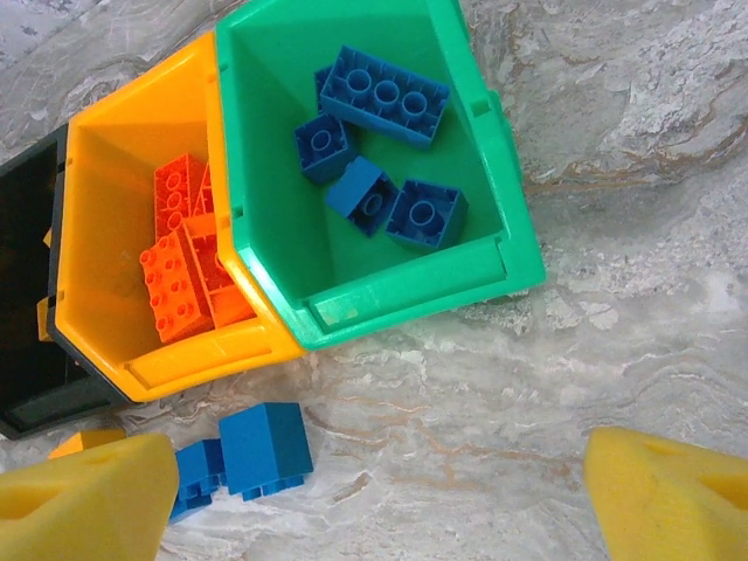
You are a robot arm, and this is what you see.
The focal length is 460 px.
1. Am I supposed to move up or down in my camera frame to point at the blue lego at (372, 94)?
Options: down | up
up
2. to reach the yellow-orange bin at (161, 117) the gripper should move how much each direction in its frame
Options: 13.7 cm right / 4.3 cm down / 23.7 cm forward | 13.7 cm left / 4.3 cm down / 23.7 cm forward | 13.7 cm left / 4.3 cm up / 23.7 cm forward | 13.7 cm right / 4.3 cm up / 23.7 cm forward
13.7 cm left / 4.3 cm up / 23.7 cm forward
3. On which side, left or right, of the fingers is the blue brick at (429, 213)?
Options: right | left
right
4. Please tell me how far I should go up or down in the gripper's frame to center on the blue brick at (429, 213). Report lengths in cm.
0.3 cm up
5. Which way is the green bin at (333, 275), left or right of the gripper jaws?
Options: right | left
left
